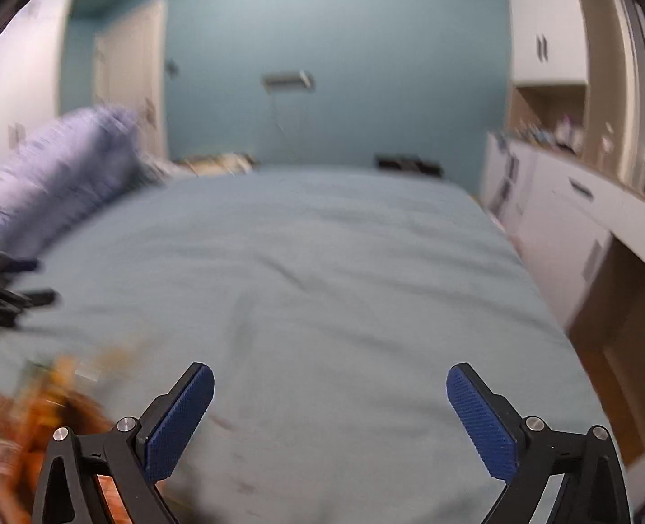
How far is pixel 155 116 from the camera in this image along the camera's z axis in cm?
183.2

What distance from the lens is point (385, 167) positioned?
65.46 inches

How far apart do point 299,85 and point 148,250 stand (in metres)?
1.61

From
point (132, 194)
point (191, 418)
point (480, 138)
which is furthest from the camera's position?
point (480, 138)

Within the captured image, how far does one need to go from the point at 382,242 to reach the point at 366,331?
0.23 meters

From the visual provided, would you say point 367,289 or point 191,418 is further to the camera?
point 367,289

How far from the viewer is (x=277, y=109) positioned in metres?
1.71

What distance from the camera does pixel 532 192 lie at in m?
1.04

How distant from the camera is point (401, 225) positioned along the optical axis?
1.837ft

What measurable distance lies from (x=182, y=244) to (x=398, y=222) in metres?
0.43

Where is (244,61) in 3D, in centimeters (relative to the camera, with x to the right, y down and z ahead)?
(-55.1, -141.7, 156.4)

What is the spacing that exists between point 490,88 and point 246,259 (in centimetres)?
193.5

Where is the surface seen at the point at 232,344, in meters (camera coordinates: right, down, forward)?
(-0.098, 0.088, 0.287)

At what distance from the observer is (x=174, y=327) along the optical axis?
305 millimetres

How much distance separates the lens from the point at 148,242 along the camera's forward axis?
1.681 ft

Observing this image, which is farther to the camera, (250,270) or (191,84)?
(191,84)

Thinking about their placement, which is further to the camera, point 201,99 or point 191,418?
point 201,99

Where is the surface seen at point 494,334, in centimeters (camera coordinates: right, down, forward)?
(21.0, 8.5, 29.1)

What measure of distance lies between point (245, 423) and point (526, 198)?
1.46 metres

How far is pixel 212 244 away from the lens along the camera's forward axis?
49.3 cm

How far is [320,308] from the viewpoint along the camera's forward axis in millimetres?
340

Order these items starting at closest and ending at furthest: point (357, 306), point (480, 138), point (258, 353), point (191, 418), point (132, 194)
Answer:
point (191, 418) < point (258, 353) < point (357, 306) < point (132, 194) < point (480, 138)

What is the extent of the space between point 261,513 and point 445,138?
1960 millimetres
